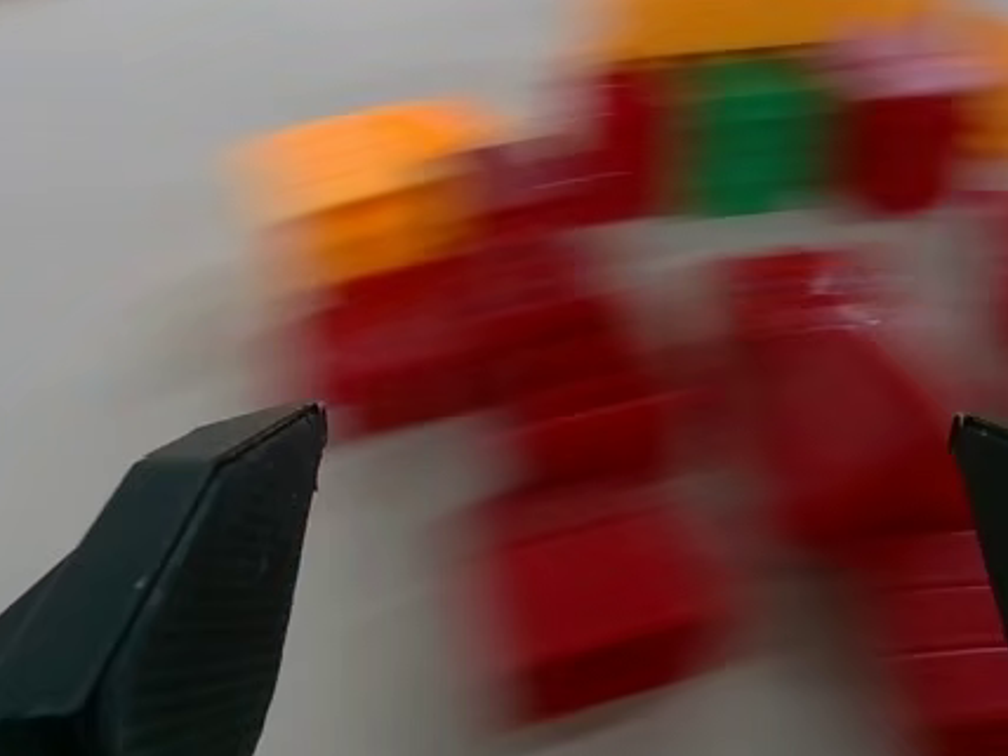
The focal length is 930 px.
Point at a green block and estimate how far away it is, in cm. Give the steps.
Location: (754, 109)
Opposite edges: (753, 57), (753, 213)
Span in the image = 213 - 57 = 156 px
Actual span ≈ 3.4 cm
Depth = focal length × actual span / span in the image = 930 × 3.4 / 156 = 20.3 cm
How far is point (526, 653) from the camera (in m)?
0.111
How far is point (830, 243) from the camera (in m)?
0.206
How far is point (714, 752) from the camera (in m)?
0.113
